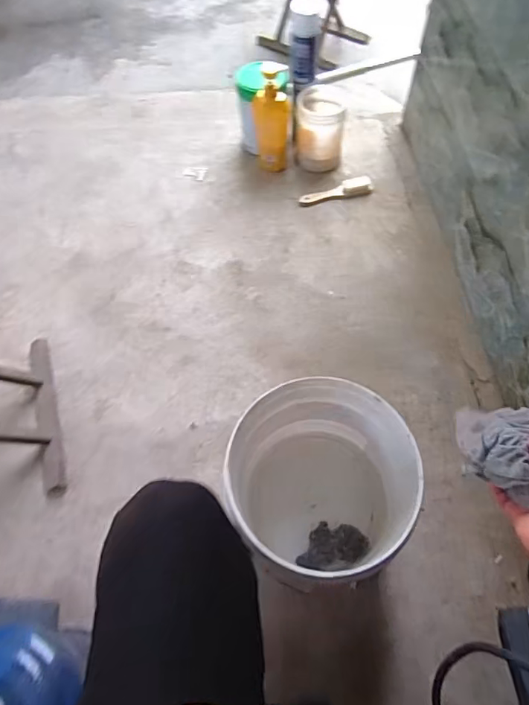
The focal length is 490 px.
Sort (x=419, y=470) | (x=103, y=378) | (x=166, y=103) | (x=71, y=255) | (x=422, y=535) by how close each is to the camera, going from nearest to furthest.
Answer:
1. (x=419, y=470)
2. (x=422, y=535)
3. (x=103, y=378)
4. (x=71, y=255)
5. (x=166, y=103)

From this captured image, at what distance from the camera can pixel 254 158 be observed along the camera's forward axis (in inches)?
50.68

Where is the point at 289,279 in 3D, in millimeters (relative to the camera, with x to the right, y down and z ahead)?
(56, -173, 1107)

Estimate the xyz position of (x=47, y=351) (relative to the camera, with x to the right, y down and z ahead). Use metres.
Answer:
(-0.450, -0.011, 1.033)

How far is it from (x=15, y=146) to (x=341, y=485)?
4.107ft

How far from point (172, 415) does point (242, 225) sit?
0.497 meters

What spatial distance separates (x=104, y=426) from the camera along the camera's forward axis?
3.164 feet

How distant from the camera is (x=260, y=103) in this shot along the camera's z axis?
1.094m

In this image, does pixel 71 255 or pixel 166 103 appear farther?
pixel 166 103

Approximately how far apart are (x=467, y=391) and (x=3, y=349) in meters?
0.941

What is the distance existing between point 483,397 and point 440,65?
71.9cm

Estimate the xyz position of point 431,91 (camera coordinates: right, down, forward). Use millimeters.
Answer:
(393, -619, 1110)

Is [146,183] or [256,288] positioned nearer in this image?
[256,288]

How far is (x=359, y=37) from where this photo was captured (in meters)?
1.587

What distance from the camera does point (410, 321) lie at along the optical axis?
3.500 feet

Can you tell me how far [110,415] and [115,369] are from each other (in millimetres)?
101

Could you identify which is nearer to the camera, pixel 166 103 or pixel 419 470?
pixel 419 470

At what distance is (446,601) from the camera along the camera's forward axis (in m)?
0.839

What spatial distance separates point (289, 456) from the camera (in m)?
0.876

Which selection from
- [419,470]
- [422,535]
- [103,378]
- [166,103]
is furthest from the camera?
[166,103]

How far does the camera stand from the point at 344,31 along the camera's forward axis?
5.259 feet

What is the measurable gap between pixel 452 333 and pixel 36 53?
162.3cm

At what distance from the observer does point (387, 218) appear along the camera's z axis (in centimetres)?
117.1
